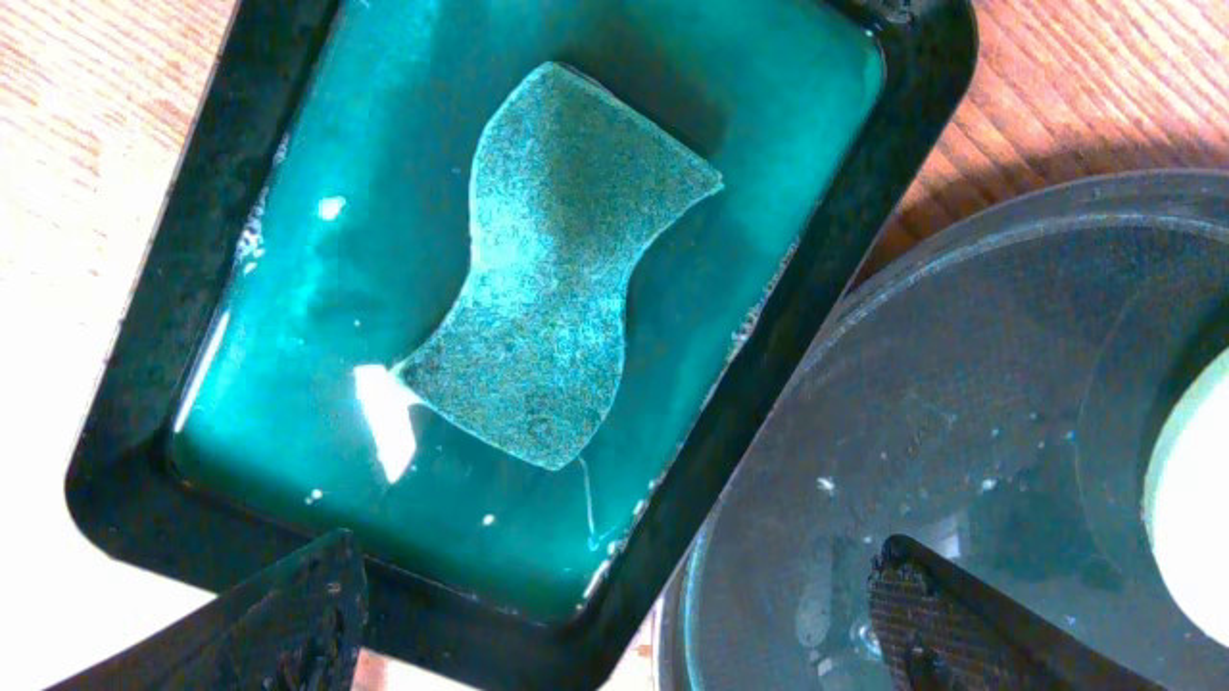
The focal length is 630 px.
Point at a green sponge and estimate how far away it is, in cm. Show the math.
Location: (548, 269)
Edges: (466, 432), (629, 106)
Span in pixels = √((629 − 466)² + (432 − 106)²) = 364 px
Actual span ≈ 13.0 cm
Distance from the camera = focal length × actual span ÷ span in pixels = 630 × 13.0 ÷ 364 = 22.5 cm
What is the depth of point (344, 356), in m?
0.222
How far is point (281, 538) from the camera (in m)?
0.230
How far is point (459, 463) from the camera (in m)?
0.236
